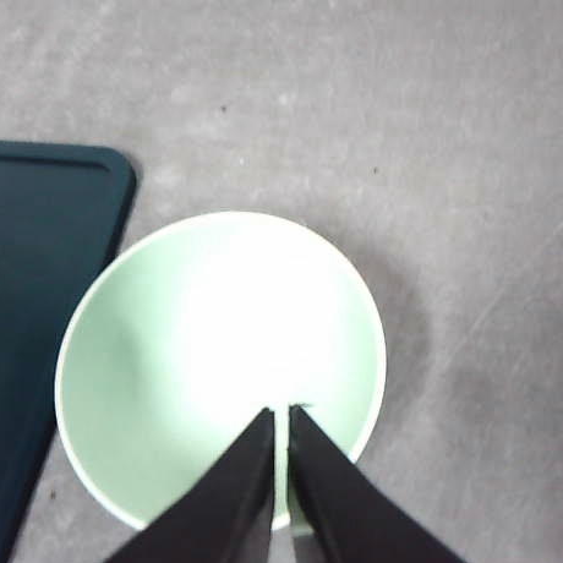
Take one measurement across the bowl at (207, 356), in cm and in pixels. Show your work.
Actual span ≈ 13.7 cm
Edges: (58, 370), (386, 370)
Apparent span = 386 - 58 = 328 px
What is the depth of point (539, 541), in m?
0.229
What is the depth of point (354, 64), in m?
0.349
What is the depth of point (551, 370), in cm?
25.6
